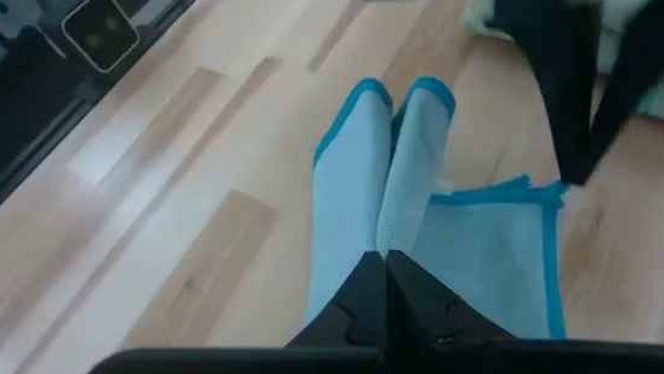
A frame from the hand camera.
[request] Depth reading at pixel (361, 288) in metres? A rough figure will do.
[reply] 0.08 metres
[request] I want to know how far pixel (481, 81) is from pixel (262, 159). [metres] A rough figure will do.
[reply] 0.14 metres
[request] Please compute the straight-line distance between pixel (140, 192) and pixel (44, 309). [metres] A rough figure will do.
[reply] 0.08 metres
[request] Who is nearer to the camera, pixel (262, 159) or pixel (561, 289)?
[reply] pixel (561, 289)
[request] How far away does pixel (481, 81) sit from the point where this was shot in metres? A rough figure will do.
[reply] 0.25 metres
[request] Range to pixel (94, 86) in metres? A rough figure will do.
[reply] 0.30 metres
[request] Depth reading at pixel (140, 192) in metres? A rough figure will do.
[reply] 0.25 metres
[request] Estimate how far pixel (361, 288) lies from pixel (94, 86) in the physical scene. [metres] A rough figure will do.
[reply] 0.31 metres
